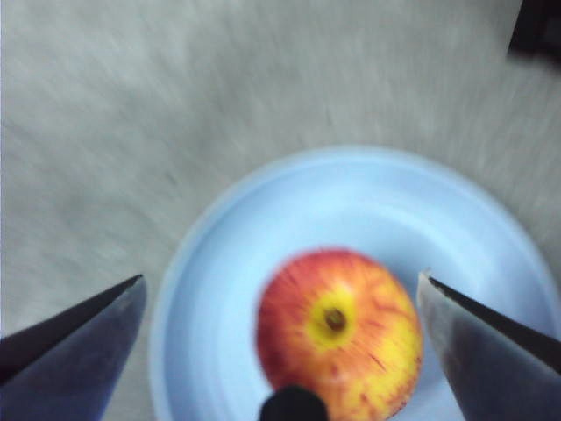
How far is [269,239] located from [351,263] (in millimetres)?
104

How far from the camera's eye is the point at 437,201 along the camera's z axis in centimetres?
23.4

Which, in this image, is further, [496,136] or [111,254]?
[111,254]

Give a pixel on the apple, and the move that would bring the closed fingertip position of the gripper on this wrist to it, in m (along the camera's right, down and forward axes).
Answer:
[337,337], offset (0.019, 0.021, 0.012)

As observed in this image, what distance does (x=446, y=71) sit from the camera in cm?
27.9

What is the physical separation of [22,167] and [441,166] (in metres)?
0.330

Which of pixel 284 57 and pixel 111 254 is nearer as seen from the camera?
pixel 111 254

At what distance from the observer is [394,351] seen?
14.2 cm

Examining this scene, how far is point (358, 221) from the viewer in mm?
247

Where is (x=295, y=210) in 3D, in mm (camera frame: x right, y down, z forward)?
(5, 0, 259)

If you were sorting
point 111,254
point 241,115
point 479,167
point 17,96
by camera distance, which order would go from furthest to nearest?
point 17,96 > point 241,115 > point 111,254 > point 479,167

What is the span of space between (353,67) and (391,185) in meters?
0.109

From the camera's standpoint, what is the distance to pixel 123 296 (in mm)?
110

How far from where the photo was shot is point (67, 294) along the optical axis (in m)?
0.271

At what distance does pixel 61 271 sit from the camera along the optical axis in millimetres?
280

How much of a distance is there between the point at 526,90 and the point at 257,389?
0.249 meters

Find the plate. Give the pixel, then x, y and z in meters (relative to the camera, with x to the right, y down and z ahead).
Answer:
(264, 228), at (-0.015, 0.013, 0.258)

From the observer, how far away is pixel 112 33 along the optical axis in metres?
0.387

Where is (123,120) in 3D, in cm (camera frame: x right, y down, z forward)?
(-13.8, -7.4, 33.2)
